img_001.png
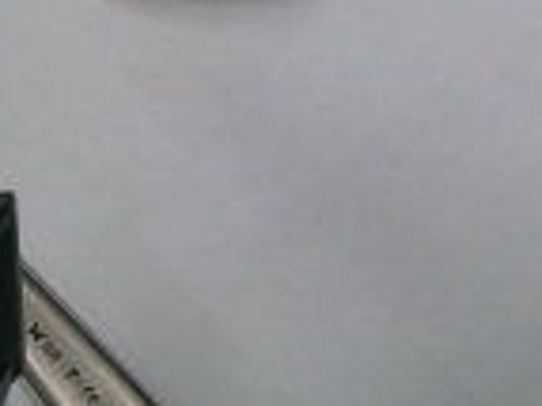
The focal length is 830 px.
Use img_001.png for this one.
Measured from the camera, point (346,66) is 17.5 cm away.
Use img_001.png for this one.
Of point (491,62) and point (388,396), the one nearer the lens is point (388,396).
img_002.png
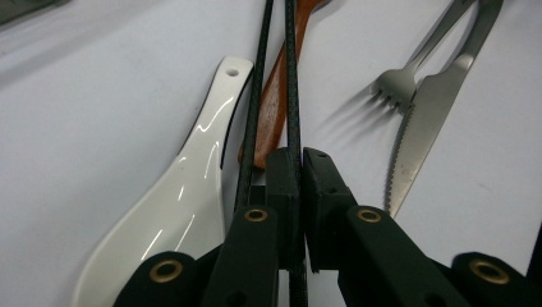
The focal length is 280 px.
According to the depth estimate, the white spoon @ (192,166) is 9.7 cm from the camera.
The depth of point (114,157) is 12.0 cm.
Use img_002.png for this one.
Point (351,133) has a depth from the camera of 14.4 cm.
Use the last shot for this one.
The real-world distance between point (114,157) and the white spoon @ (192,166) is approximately 4.8 cm.
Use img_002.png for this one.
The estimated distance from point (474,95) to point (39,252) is 23.5 cm.
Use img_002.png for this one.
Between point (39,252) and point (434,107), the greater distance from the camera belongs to point (434,107).
